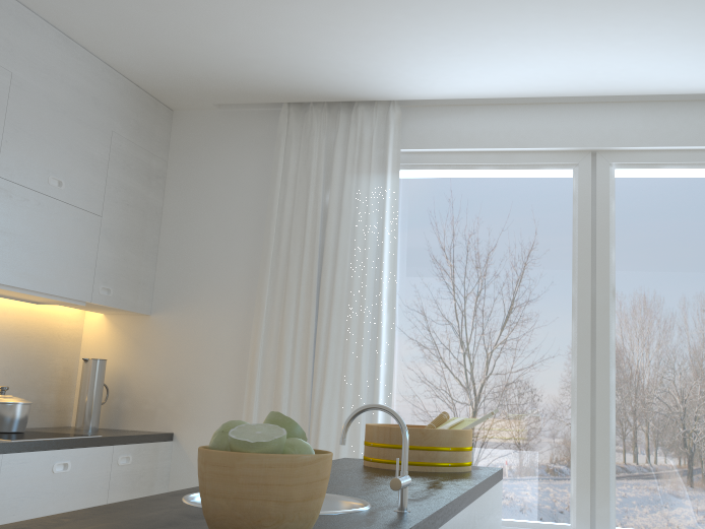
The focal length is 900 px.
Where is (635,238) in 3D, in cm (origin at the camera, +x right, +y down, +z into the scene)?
(141, -13, 442)

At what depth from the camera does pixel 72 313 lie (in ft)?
16.1

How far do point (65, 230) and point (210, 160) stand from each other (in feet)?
3.54

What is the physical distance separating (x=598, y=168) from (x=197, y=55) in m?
2.05

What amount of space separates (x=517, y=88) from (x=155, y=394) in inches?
96.5

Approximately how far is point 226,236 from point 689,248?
2395 mm

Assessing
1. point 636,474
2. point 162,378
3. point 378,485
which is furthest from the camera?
point 162,378

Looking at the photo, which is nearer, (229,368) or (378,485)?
(378,485)

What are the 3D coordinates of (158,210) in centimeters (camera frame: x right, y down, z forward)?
(-105, -30, 497)

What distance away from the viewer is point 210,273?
4872mm

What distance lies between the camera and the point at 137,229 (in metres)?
4.75

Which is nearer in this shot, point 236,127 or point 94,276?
point 94,276

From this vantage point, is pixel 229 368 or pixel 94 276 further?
pixel 229 368

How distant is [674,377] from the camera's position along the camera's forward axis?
4.27 metres

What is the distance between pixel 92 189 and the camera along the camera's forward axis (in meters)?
4.32

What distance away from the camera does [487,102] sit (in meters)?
4.61

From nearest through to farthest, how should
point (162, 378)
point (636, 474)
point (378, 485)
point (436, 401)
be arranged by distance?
point (378, 485)
point (636, 474)
point (436, 401)
point (162, 378)

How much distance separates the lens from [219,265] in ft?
16.0

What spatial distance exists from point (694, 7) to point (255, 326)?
8.55 ft

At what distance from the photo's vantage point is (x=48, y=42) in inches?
155

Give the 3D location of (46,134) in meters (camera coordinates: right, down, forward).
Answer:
(-1.33, -0.57, 3.95)

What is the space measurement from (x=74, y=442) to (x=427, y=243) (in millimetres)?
1936

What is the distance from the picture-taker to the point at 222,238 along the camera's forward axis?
488 cm
